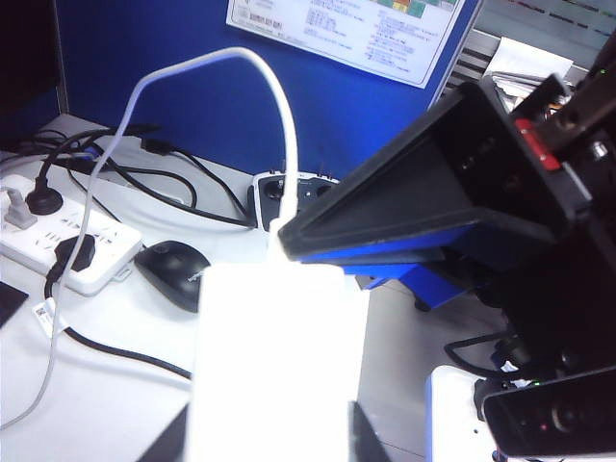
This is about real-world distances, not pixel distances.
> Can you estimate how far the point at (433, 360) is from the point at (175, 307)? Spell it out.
one hundred thirty-one centimetres
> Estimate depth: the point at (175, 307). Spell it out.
fifty centimetres
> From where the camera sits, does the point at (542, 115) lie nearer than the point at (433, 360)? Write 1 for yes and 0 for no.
1
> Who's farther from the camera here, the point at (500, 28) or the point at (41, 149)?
the point at (500, 28)
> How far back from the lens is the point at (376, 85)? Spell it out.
sixty-five centimetres
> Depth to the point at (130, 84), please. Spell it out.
seventy-four centimetres
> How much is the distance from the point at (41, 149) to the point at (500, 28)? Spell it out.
one hundred eighty-one centimetres
